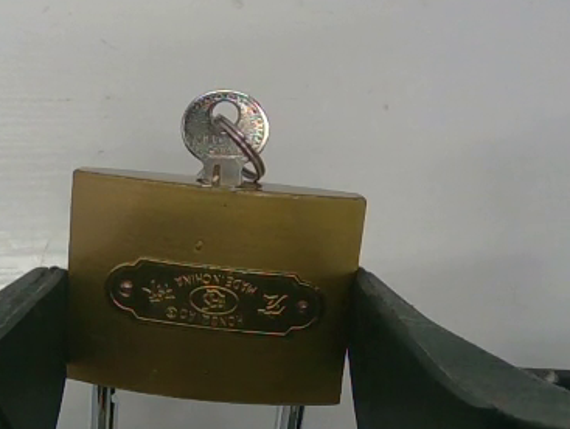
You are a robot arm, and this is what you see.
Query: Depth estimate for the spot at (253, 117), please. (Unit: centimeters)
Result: 14
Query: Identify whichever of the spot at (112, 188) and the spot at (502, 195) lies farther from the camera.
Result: spot at (502, 195)
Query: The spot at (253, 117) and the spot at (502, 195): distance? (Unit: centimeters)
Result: 23
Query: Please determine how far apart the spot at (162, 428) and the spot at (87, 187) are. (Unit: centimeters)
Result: 15
